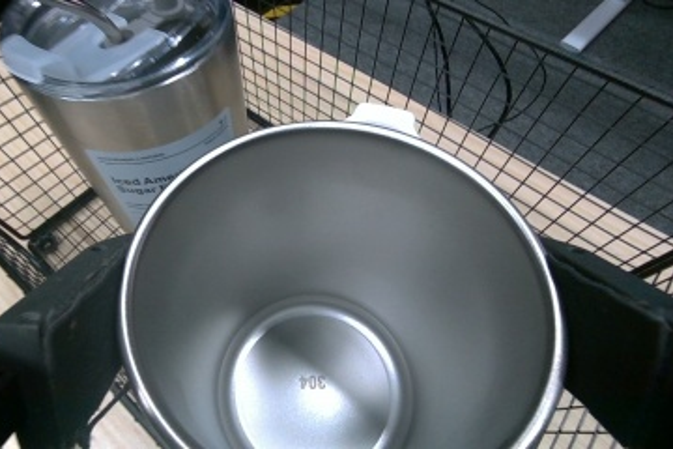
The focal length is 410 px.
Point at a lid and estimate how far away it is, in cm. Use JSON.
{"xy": [79, 60], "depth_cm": 13.8}
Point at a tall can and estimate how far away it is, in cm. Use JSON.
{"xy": [124, 68], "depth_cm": 13.8}
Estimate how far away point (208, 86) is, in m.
0.155
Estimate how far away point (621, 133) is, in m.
1.169
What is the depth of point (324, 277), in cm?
11.9
